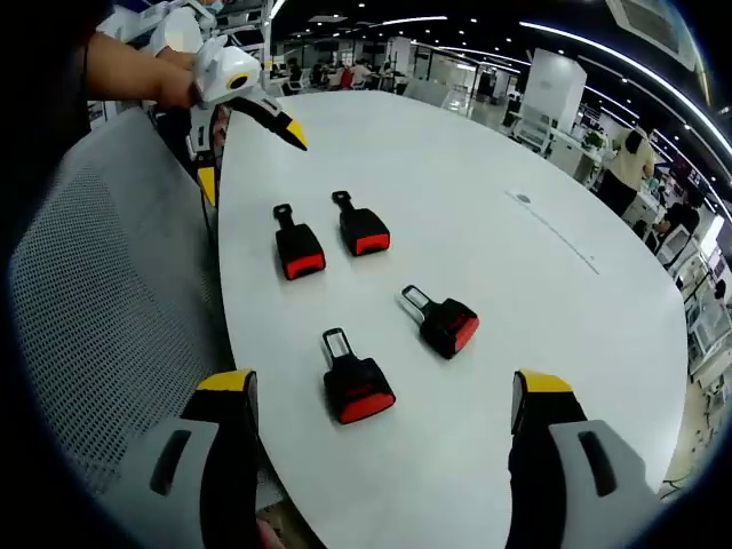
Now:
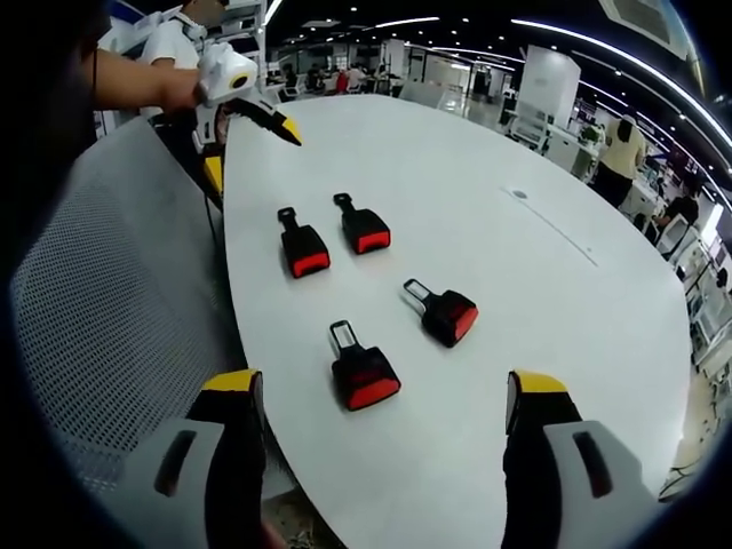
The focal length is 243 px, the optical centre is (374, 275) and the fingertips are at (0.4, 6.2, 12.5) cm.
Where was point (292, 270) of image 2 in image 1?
[285, 271]
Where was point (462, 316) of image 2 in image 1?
[462, 327]
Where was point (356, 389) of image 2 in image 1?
[349, 403]
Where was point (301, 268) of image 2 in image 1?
[295, 269]
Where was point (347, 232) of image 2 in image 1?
[344, 233]
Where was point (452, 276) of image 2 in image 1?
[452, 282]
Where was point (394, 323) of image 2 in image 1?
[390, 331]
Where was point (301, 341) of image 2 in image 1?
[292, 348]
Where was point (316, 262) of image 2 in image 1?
[310, 264]
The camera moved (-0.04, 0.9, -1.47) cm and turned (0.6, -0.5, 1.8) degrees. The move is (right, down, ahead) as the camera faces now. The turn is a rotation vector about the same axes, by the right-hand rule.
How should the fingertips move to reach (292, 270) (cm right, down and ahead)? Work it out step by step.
Same point in image 1: (285, 271)
Lens distortion: small
Without the rotation = (285, 271) rotated by (-0.6, 0.5, -1.8) degrees = (287, 276)
Shift in y = 276 - 270 = 6 px, too small to triangulate
Estimated depth ≈ 29.4 cm
Right of the camera ≈ -10.3 cm
Down from the camera ≈ -0.6 cm
From the fingertips = (right, down, depth) - fingertips = (-10.3, -0.6, 29.4) - (0.4, 6.2, 12.5) = (-10.7, -6.8, 16.9) cm
Between the fingers? no
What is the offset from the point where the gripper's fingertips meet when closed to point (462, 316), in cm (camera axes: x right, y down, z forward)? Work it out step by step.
Same point in image 1: (462, 327)
Lens distortion: too large to triangulate
Estimated depth ≈ 24.8 cm
Right of the camera ≈ 9.5 cm
Down from the camera ≈ 4.4 cm
From the fingertips = (right, down, depth) - fingertips = (9.5, 4.4, 24.8) - (0.4, 6.2, 12.5) = (9.1, -1.8, 12.3) cm
Between the fingers? no
